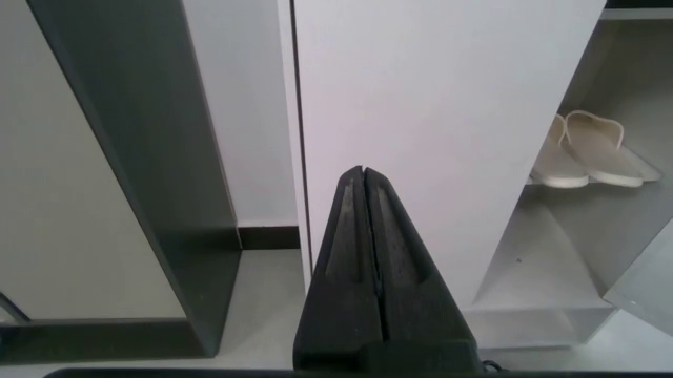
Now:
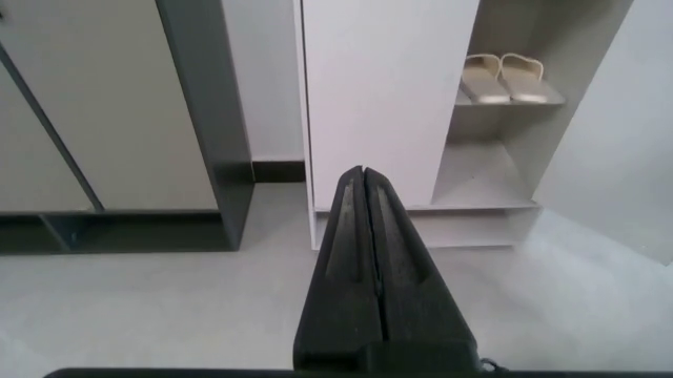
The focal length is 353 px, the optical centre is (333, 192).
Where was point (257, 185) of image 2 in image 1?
[245, 253]
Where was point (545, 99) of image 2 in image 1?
[638, 182]
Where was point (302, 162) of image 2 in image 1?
[297, 226]
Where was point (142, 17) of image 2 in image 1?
[44, 88]
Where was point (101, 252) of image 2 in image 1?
[35, 362]
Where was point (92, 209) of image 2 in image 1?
[11, 321]
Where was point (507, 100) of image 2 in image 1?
[585, 183]
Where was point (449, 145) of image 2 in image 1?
hidden
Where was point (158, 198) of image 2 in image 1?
[104, 307]
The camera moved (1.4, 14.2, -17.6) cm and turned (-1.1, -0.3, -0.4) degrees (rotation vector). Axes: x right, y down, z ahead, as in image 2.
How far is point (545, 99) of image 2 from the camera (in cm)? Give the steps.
Match in image 1: (638, 182)
Lens distortion: small
With the camera's turn undone = (638, 182) rotated by (1.1, 0.3, 0.4) degrees = (642, 177)
Parallax in x = 642 − 545 = 97 px
Pixels from centre = 642 − 333 = 309 px
Depth = (focal length × move right − pixels from centre × move ahead) / parallax = (353 × 1.4 − 309 × (-17.6)) / 97 = (494.2 − (-5438.4)) / 97 = 5932.6 / 97 = 61.2 cm
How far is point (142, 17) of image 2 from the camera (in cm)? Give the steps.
Match in image 1: (44, 88)
Lens distortion: small
With the camera's turn undone = (44, 88) rotated by (1.1, 0.3, 0.4) degrees = (46, 79)
Parallax in x = 46 − 142 = -96 px
Pixels from centre = 46 − 333 = -287 px
Depth = (focal length × move right − pixels from centre × move ahead) / parallax = (353 × 1.4 − (-287) × (-17.6)) / (-96) = (494.2 − 5051.2) / (-96) = -4557 / (-96) = 47.5 cm
